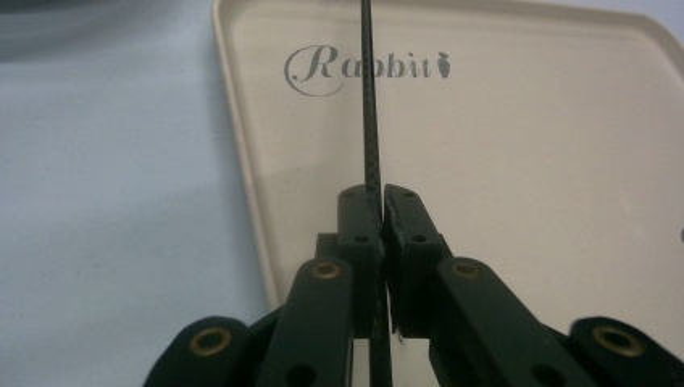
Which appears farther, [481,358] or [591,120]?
[591,120]

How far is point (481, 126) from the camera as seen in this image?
19.5 centimetres

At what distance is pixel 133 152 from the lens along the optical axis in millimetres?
131

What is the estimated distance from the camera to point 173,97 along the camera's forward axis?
5.69 inches

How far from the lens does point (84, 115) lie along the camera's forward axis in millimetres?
130

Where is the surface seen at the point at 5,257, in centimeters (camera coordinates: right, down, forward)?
(-10.3, 1.9, 10.7)

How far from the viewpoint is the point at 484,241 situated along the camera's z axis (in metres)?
0.166

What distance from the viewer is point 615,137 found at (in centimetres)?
23.4

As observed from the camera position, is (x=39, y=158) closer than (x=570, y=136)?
Yes

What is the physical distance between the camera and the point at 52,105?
0.128 m

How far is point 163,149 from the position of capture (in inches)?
5.32

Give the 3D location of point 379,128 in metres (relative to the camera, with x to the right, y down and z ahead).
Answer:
(0.018, -0.032, 0.171)

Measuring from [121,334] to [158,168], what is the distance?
5.8 centimetres

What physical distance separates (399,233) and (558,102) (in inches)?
8.09

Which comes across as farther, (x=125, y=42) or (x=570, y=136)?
(x=570, y=136)

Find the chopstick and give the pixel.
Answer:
[370,104]

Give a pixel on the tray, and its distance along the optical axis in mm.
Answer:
(523,162), 196 mm

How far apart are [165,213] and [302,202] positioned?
0.167ft

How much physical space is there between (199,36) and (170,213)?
3.41 inches
